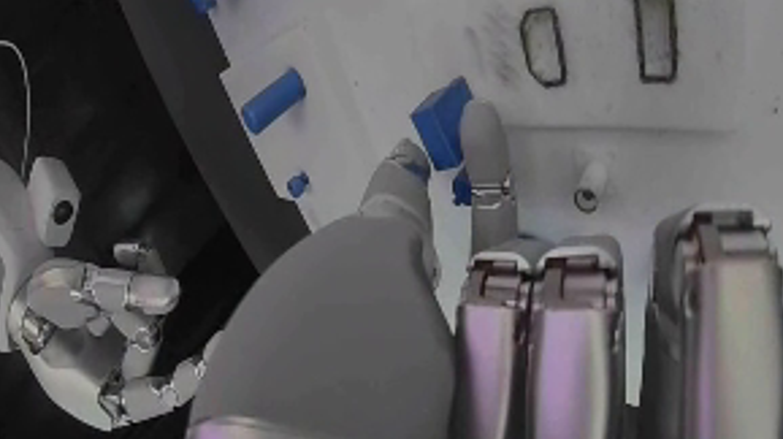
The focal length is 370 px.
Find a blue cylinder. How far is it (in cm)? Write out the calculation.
Pixel: (291, 88)
Endpoints: (246, 123), (301, 79)
Apparent size = √((301 - 246)² + (123 - 79)²) = 70 px
Real size ≈ 3.7 cm
Depth = focal length × real size / apparent size = 370 × 3.7 / 70 = 19.6 cm
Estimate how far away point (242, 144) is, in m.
0.36
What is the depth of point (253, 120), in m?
0.18
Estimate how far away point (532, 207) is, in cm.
16.7
